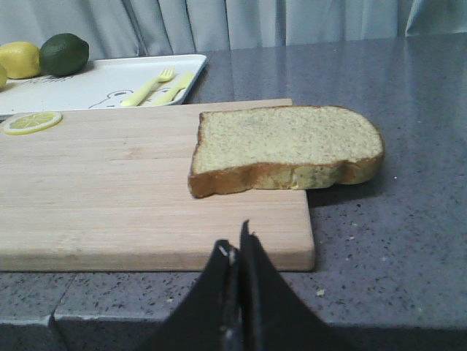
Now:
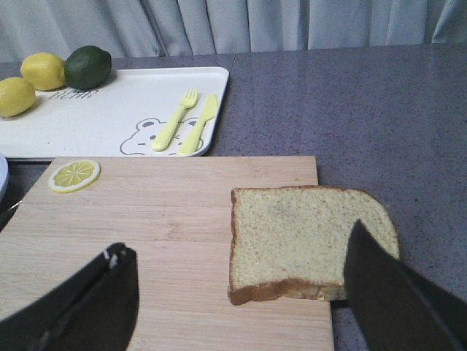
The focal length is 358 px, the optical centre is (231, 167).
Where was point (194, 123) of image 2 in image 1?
[167, 90]
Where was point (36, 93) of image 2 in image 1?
[10, 80]
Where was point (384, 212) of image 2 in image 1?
[364, 119]
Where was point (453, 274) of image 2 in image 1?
[445, 174]
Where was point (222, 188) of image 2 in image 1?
[191, 123]
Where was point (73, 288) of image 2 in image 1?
on the gripper
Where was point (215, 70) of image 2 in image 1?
[193, 57]
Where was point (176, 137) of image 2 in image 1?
[148, 100]
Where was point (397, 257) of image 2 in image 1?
[379, 147]
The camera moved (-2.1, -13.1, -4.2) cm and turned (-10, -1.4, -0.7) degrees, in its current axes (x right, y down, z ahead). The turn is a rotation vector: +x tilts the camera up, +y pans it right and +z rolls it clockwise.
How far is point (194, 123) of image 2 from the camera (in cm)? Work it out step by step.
Same point in image 1: (167, 90)
Lens distortion: small
Without the rotation = (167, 90) rotated by (10, 1.4, 0.7) degrees = (174, 21)
Shift in y = 21 - 123 = -102 px
Pixels from centre = 21 - 167 = -146 px
Depth = (focal length × move down - pixels from centre × move ahead) / shift = (358 × (-13.1) - (-146) × (-4.2)) / (-102) = (-4689.8 - 613.2) / (-102) = -5303 / (-102) = 52.0 cm
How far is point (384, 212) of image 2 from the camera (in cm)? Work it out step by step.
Same point in image 1: (364, 119)
Lens distortion: small
Without the rotation = (364, 119) rotated by (10, 1.4, 0.7) degrees = (381, 54)
Shift in y = 54 - 212 = -158 px
Pixels from centre = 54 - 167 = -113 px
Depth = (focal length × move down - pixels from centre × move ahead) / shift = (358 × (-13.1) - (-113) × (-4.2)) / (-158) = (-4689.8 - 474.6) / (-158) = -5164.4 / (-158) = 32.7 cm
